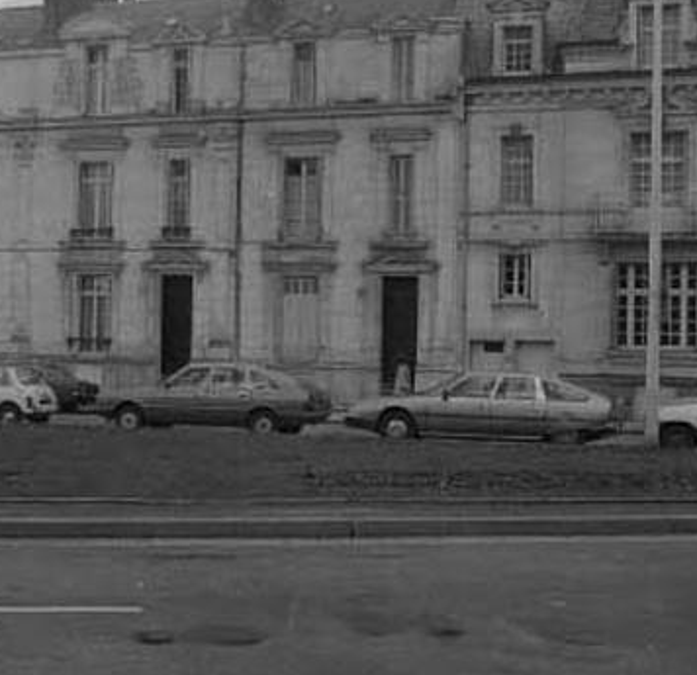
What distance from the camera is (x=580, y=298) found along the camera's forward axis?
92.6 ft

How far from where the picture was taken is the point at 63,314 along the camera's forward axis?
27210mm

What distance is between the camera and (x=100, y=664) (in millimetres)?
5619

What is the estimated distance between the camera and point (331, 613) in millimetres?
6910

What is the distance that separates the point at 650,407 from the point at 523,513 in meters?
8.89

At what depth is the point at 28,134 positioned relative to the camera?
26.3 meters

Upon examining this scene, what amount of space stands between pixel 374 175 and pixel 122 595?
22.1 metres

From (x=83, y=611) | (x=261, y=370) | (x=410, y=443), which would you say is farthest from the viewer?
(x=261, y=370)

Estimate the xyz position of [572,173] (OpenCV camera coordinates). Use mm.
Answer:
(4879, -3596, 28538)

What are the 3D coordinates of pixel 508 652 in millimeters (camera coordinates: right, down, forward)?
(723, 1435, 6018)

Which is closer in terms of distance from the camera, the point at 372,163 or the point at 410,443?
the point at 410,443

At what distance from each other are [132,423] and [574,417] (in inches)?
270

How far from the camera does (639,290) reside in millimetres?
27989

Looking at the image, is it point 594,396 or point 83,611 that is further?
point 594,396

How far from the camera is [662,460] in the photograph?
14607mm

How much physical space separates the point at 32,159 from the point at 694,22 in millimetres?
14624

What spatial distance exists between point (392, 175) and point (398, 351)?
393 centimetres

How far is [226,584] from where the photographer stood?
7.81 metres

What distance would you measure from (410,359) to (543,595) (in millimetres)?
21346

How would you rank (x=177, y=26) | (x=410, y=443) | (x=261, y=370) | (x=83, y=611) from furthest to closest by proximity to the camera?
1. (x=177, y=26)
2. (x=261, y=370)
3. (x=410, y=443)
4. (x=83, y=611)

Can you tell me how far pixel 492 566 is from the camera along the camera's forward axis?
866 cm

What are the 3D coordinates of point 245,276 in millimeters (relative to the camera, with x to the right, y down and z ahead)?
(-2292, -1354, 28773)

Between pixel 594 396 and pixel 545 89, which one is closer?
pixel 594 396
